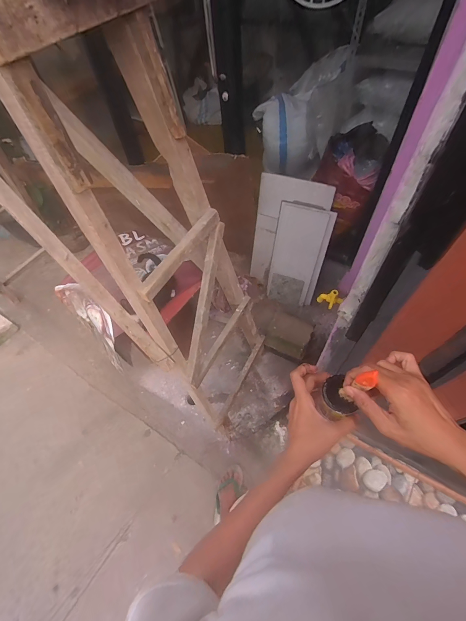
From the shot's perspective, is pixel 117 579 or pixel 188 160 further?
pixel 117 579

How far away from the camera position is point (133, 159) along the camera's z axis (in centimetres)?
211.1

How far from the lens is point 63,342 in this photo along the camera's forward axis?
6.047 ft

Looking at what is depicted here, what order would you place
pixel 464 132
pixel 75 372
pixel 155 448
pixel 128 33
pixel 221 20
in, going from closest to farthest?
pixel 464 132 < pixel 128 33 < pixel 221 20 < pixel 155 448 < pixel 75 372

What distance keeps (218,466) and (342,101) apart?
2206mm

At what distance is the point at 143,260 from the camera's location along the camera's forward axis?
1288 mm

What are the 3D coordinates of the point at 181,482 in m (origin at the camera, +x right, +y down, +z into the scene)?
(-0.241, 0.808, 1.309)

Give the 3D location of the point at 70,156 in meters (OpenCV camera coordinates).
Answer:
(-0.268, -0.254, 0.459)

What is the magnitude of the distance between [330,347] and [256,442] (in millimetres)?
816

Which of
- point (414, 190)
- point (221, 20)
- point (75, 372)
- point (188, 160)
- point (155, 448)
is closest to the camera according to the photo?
point (414, 190)

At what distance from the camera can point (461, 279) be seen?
42.4cm

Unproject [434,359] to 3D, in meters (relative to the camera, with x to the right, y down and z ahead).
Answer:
(0.483, 0.118, 0.668)

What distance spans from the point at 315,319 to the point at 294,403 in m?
1.402

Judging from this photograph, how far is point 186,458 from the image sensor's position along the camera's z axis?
138.3 cm

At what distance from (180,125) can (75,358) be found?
1.595 metres

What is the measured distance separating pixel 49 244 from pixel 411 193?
0.826 metres

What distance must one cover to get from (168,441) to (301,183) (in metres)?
1.506

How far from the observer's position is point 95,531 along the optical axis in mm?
1254

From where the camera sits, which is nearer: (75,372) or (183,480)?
(183,480)

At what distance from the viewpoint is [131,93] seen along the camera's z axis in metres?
0.604

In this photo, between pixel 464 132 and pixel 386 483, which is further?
pixel 386 483

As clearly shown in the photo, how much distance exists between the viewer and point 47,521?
126.3 centimetres

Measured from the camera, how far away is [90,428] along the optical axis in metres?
1.509
